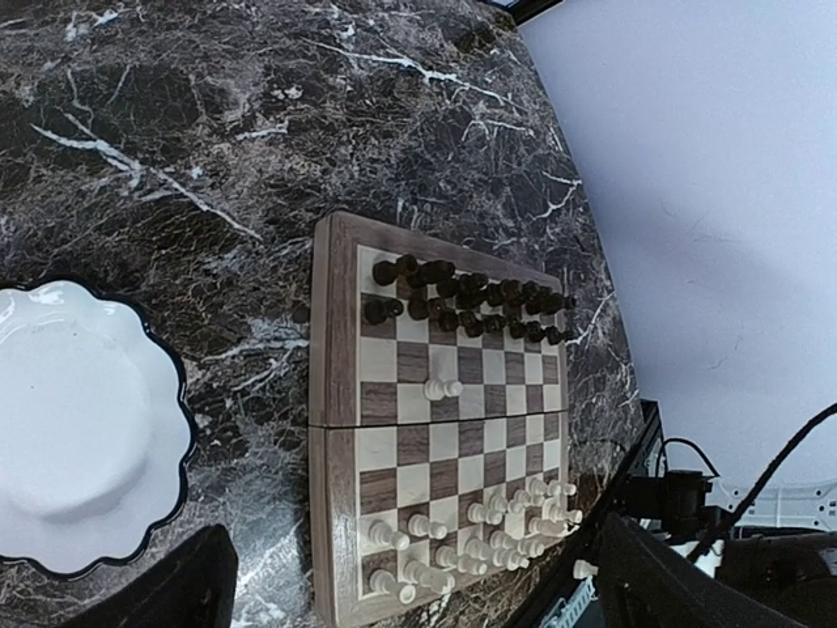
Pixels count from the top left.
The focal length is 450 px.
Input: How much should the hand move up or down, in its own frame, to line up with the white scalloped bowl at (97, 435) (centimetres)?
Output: For the arm to point straight at the white scalloped bowl at (97, 435), its up/down shift in gripper coordinates is 5 cm down.
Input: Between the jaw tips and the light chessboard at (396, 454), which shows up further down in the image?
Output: The jaw tips are further down in the image.
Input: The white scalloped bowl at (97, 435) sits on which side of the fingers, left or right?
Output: Relative to the gripper, the white scalloped bowl at (97, 435) is on the left.
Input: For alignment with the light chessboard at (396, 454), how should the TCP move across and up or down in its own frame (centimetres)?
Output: In gripper coordinates, pointing the fingers straight at the light chessboard at (396, 454) calls for a shift of 1 cm to the left and 12 cm down.
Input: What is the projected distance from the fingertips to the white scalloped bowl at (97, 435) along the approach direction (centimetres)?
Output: The gripper's remaining advance to be level with the white scalloped bowl at (97, 435) is 9 cm.
